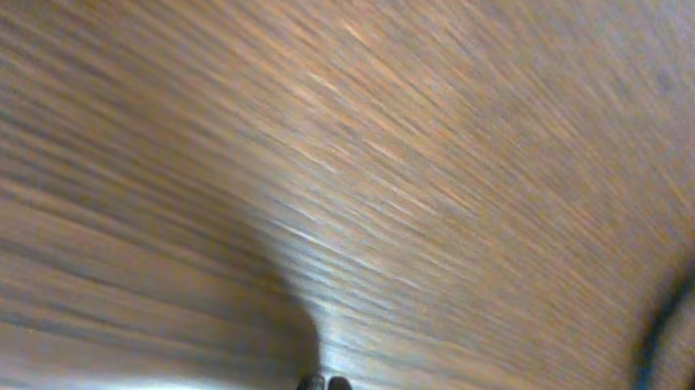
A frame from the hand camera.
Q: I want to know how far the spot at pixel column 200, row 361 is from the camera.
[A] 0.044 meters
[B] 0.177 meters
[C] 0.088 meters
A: C
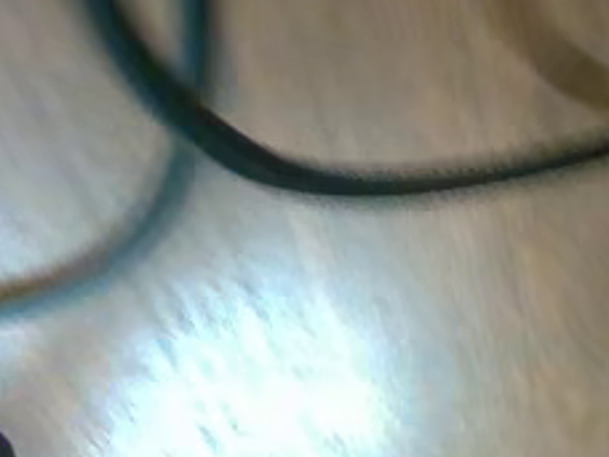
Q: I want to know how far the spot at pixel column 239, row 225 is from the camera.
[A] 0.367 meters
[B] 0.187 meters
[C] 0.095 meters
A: B
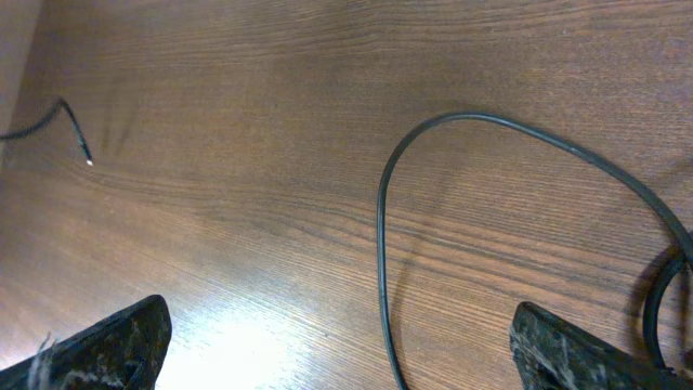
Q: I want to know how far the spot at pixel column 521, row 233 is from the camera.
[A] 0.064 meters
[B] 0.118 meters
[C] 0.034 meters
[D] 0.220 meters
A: D
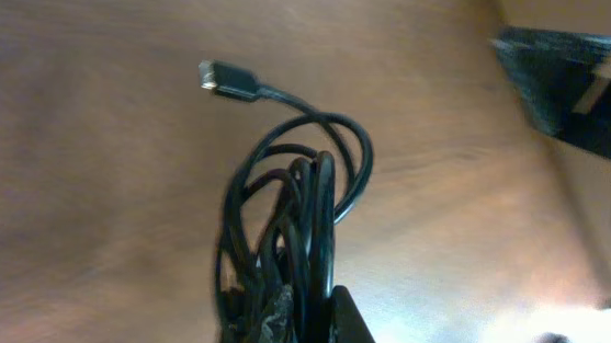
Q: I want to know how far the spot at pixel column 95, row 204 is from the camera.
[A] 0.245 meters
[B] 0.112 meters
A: A
